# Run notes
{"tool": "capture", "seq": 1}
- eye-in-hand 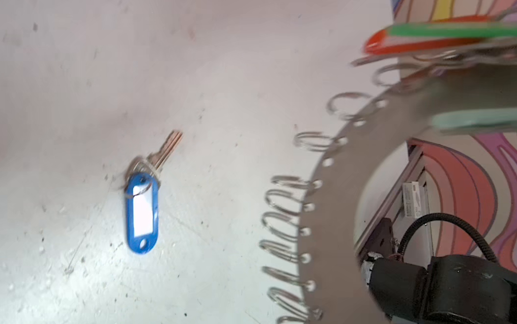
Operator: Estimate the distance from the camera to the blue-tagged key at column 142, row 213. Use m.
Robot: 0.200
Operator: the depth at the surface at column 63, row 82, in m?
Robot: 0.158
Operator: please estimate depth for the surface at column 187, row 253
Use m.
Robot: 0.233
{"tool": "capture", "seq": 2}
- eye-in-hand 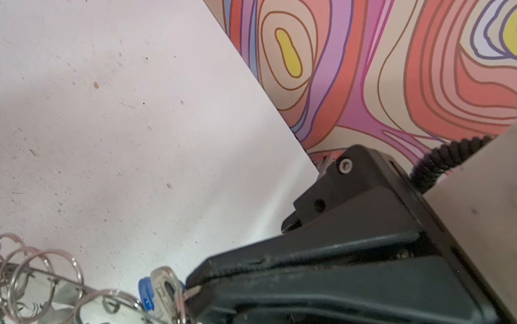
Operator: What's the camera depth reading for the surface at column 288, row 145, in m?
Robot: 0.618
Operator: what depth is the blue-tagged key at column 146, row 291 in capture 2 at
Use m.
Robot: 0.105
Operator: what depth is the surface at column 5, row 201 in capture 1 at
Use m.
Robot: 0.137
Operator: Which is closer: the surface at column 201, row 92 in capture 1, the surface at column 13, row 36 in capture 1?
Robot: surface at column 13, row 36 in capture 1
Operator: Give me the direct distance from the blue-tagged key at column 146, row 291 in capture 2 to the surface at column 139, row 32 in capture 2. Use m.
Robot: 0.404
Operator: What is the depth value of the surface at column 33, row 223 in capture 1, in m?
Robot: 0.147
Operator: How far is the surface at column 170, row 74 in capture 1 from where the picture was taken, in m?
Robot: 0.218
